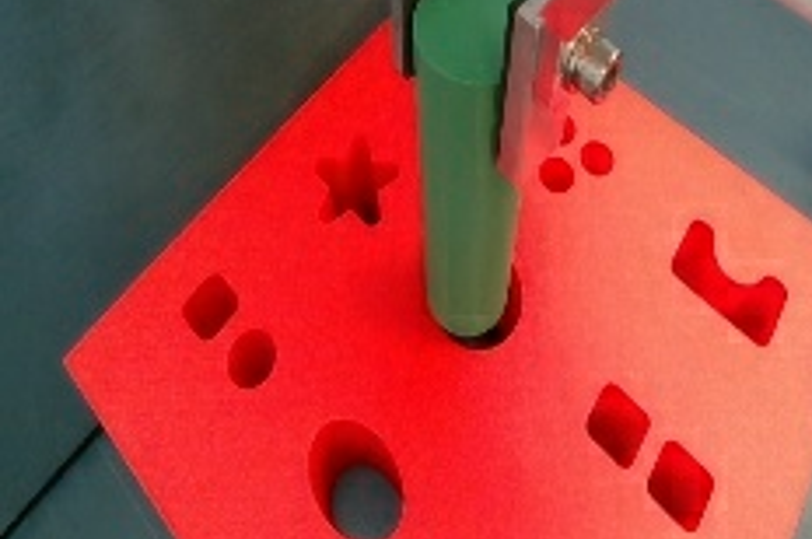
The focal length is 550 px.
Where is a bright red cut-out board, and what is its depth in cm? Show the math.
Position in the image: (628, 470)
Edge pixels: (148, 273), (807, 489)
Size in the image = sqrt((807 - 148)**2 + (489 - 273)**2) = 693 px
Real size ~ 25.1 cm
Distance from the camera = focal length * real size / size in the image = 550 * 25.1 / 693 = 19.9 cm
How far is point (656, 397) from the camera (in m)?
0.20
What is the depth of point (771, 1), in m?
0.36
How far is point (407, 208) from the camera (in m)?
0.23
